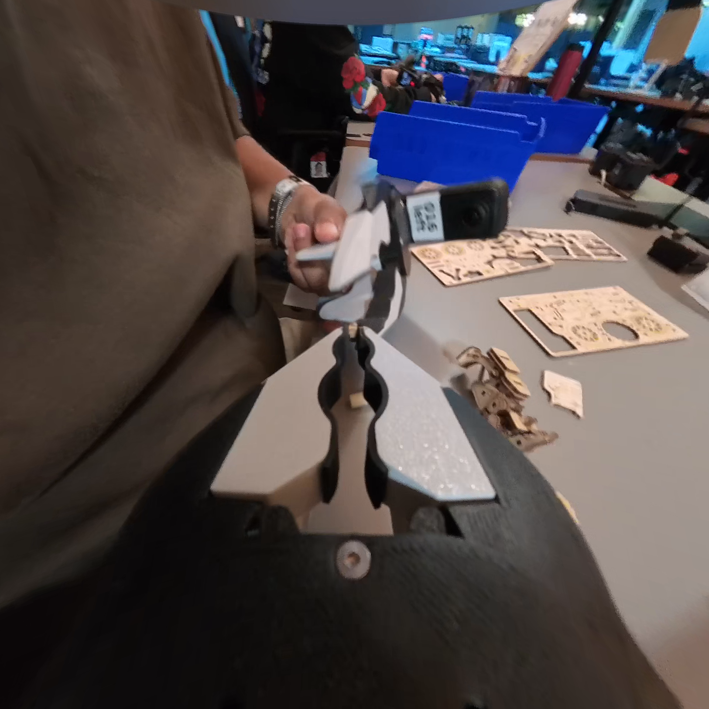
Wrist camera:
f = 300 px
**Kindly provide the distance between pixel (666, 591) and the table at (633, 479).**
Close to 6.1 centimeters.

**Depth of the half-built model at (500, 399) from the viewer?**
The depth is 19.7 centimeters.

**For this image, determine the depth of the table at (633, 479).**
Approximately 19.5 centimeters.

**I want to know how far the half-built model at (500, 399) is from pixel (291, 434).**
Around 16.5 centimeters, point to point.

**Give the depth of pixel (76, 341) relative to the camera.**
12.4 centimeters, roughly.

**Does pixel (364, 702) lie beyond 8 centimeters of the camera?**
no

